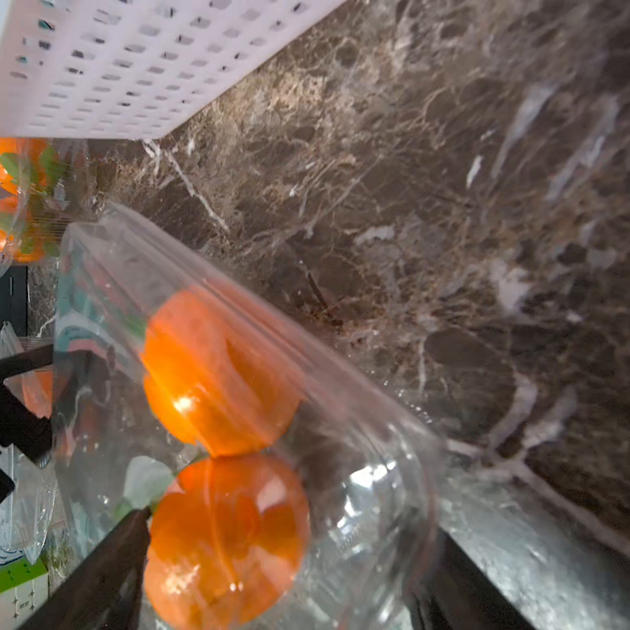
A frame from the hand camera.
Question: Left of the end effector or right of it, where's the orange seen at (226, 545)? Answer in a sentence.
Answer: With the gripper as reference, the orange seen at (226, 545) sits to the left.

